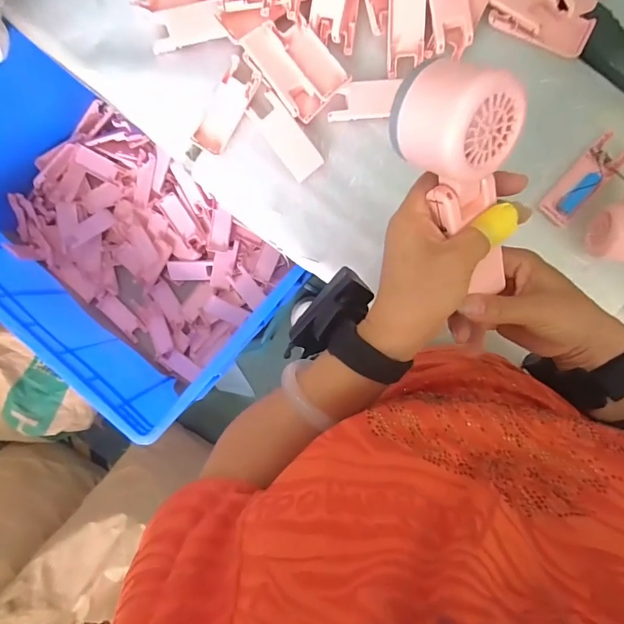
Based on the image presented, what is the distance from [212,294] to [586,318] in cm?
60.9

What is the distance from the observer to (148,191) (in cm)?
77.1

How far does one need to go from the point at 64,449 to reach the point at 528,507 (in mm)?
1337

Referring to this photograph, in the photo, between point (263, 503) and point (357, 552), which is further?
point (263, 503)

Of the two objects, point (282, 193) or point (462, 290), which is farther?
point (282, 193)

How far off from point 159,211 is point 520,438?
0.698 metres

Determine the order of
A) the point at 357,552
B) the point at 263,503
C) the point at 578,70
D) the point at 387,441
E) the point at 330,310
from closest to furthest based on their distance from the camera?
the point at 357,552 < the point at 263,503 < the point at 387,441 < the point at 330,310 < the point at 578,70

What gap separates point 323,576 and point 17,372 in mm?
1297

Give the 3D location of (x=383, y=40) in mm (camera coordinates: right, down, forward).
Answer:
(78, -298, 473)

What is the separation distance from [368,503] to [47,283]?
2.485 feet

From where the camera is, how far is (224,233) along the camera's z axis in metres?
0.748

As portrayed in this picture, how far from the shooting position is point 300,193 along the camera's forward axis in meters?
0.503

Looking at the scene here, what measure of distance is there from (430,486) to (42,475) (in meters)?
1.225

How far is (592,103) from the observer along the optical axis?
46.8 cm

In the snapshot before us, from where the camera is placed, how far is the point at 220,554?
0.210 meters

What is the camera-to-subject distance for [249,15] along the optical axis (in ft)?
1.527

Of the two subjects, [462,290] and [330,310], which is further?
[330,310]

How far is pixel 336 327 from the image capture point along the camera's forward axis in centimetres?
30.7

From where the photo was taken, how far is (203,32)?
481mm

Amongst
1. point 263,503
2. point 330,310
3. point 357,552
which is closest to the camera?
point 357,552

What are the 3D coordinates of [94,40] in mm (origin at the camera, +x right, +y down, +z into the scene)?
(-260, -322, 500)

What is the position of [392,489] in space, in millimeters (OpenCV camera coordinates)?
(42, 95, 219)

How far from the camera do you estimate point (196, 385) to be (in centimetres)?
60.6
